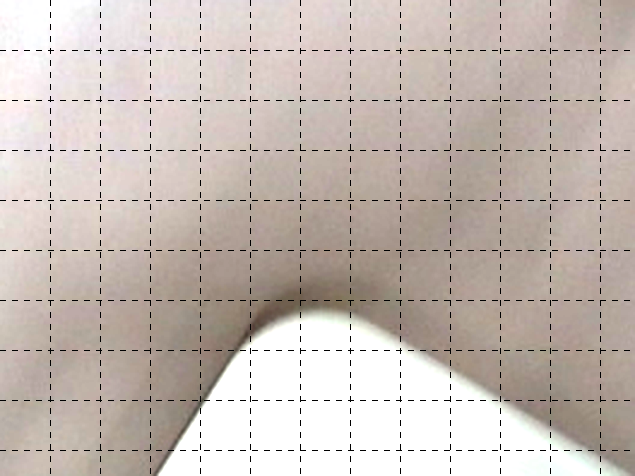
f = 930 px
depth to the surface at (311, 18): 0.297 meters
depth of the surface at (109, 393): 0.311 meters
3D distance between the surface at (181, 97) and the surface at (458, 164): 0.095 meters
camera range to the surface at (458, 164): 0.316 meters
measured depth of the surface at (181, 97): 0.295 meters
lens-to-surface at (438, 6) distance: 0.303 meters
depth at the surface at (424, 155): 0.313 meters
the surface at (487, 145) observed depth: 0.316 meters
